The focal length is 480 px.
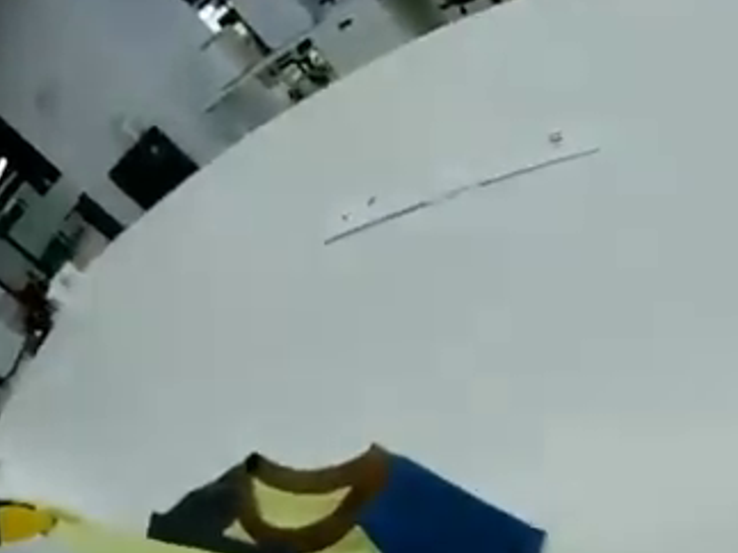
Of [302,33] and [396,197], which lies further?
[302,33]

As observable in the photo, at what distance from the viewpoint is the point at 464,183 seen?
0.44m

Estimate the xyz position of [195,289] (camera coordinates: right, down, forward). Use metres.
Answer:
(-0.251, 0.011, 0.673)

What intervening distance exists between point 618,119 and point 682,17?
26.8 cm

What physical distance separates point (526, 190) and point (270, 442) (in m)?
0.29

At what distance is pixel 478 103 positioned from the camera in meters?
0.54

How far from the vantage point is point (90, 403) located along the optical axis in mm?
691

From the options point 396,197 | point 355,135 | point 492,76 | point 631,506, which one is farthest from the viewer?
point 355,135

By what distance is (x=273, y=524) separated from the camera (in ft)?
0.95

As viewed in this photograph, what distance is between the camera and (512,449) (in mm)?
238

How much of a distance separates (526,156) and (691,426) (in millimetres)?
289

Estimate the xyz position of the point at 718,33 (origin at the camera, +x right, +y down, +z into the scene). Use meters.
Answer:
(0.375, -0.304, 0.390)

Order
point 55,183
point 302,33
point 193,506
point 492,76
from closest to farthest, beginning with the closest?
1. point 193,506
2. point 492,76
3. point 302,33
4. point 55,183

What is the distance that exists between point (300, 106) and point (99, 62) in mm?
2193

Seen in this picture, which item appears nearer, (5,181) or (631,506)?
(631,506)

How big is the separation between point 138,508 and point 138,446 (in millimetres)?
92

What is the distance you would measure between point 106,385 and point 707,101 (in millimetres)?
859

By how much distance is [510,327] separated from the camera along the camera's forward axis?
0.30m

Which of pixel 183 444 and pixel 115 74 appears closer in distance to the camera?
pixel 183 444

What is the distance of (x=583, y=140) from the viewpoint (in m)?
0.39

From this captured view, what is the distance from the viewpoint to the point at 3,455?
99.1 centimetres

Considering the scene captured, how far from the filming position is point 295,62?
387.0 cm

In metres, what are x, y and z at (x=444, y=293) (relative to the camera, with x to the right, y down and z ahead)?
(0.055, 0.012, 0.354)
